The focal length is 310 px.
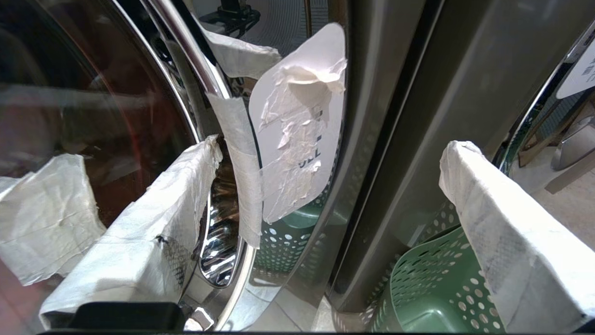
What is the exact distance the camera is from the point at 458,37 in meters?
0.193

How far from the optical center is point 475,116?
0.249 m

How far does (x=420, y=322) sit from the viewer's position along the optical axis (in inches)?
25.08

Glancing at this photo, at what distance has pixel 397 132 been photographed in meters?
0.257

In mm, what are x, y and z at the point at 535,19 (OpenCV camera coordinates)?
(146, -91, 189)

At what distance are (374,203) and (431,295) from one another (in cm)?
42.1

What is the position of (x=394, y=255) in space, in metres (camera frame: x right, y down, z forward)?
(0.135, 0.122, 0.431)

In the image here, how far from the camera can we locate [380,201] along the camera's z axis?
32.8 centimetres

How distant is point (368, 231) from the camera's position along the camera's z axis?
0.374 m

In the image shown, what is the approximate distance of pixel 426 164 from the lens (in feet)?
0.952

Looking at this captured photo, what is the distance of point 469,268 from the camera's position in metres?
0.543

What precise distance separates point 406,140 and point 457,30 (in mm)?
95

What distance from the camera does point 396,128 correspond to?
254 millimetres

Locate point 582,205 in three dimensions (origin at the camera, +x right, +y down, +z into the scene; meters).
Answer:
(0.831, 0.109, 0.891)
